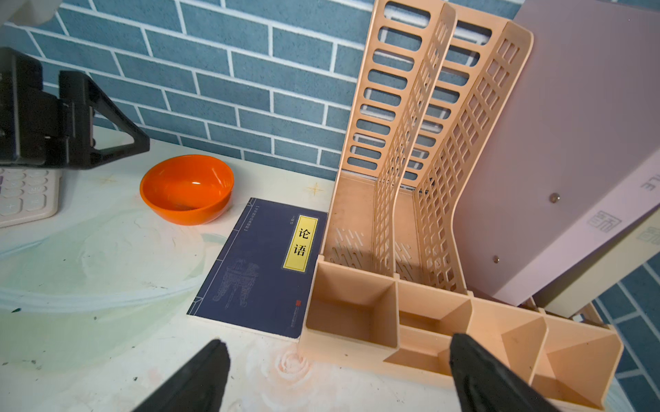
* **end effector tip to the bowl at (186, 186) distance (cm):** 34.7
* **the navy book at (253, 294) lateral side relative to the gripper:** left
* **the navy book at (253, 294) along-axis distance ahead of gripper (cm):** 15.4
